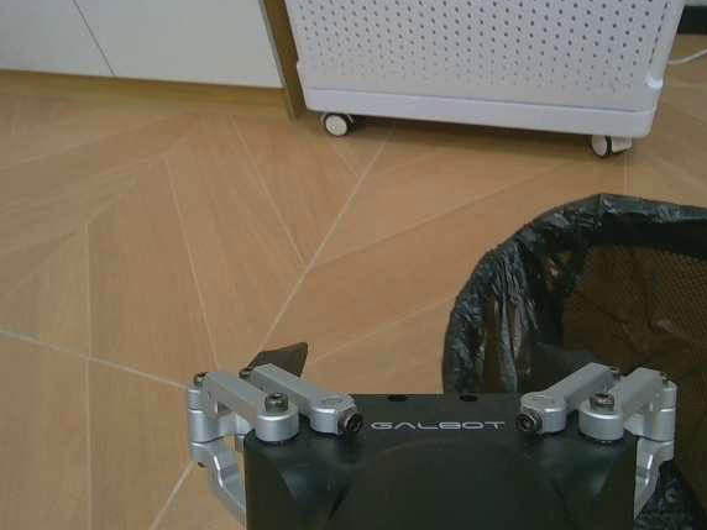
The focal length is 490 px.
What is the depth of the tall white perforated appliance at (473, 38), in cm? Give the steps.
True size: about 53.8 cm
Endpoints: (296, 38), (673, 38)
Size in the image = 673 - 296 = 377 px
Distance = focal length * true size / size in the image = 490 * 53.8 / 377 = 69.9 cm
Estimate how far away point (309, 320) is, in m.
0.602
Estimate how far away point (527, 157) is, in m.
0.792
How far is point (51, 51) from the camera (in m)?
1.004
